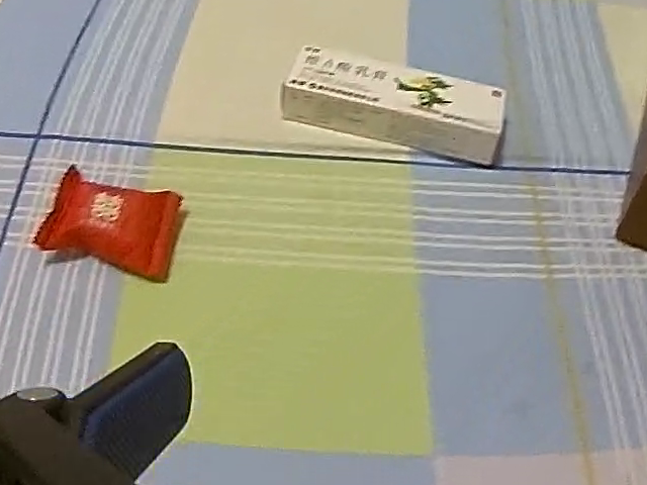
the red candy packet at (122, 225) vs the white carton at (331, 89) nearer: the red candy packet
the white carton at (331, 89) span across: 2 in
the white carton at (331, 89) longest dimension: 5 in
